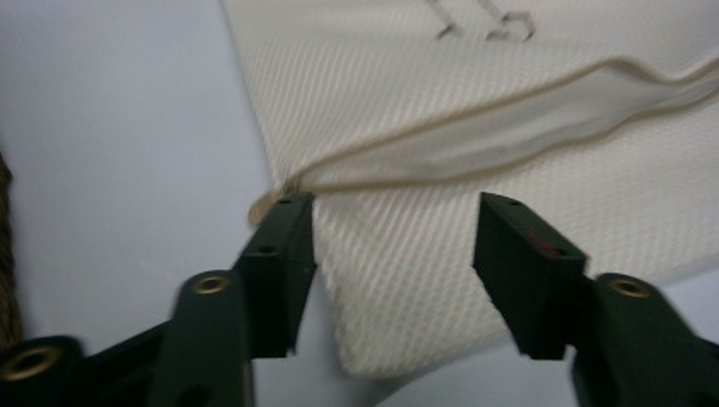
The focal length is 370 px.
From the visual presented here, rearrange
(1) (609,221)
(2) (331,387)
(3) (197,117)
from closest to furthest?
(2) (331,387) < (1) (609,221) < (3) (197,117)

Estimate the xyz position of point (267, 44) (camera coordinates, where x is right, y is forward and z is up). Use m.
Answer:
(-0.057, 0.224, 0.097)

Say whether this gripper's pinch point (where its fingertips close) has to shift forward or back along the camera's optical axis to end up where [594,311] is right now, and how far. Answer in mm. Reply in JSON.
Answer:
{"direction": "back", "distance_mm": 50}

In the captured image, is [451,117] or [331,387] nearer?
[331,387]

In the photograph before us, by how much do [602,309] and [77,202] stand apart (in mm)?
192

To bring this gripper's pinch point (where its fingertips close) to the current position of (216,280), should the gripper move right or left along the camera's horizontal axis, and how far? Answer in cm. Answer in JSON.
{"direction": "left", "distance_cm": 3.7}

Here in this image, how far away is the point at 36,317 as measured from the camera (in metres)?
0.131

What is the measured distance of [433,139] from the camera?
166 millimetres

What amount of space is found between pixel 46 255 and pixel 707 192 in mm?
272

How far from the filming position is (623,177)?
6.25 inches

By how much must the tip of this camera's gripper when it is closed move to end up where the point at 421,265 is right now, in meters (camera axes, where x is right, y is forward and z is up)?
(0.014, 0.027, -0.016)

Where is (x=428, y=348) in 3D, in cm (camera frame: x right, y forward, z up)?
(2.3, 12.4, -4.9)

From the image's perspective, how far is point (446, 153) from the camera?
165mm

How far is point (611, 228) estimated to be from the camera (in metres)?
0.146

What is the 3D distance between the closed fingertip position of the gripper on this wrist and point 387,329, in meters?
0.039

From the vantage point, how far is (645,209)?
5.90 inches

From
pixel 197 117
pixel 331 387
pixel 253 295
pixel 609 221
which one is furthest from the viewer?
pixel 197 117

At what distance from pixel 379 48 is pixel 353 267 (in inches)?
5.12

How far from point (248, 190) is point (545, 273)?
12.7 centimetres

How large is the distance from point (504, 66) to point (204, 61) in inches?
6.58

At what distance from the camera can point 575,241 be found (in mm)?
142

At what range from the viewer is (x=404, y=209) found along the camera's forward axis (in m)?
0.152

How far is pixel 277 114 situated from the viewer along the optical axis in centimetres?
18.9

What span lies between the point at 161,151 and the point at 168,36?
0.332ft

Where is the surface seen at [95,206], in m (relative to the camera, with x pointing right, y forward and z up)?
(-0.114, 0.158, -0.001)

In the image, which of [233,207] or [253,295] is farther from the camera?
[233,207]
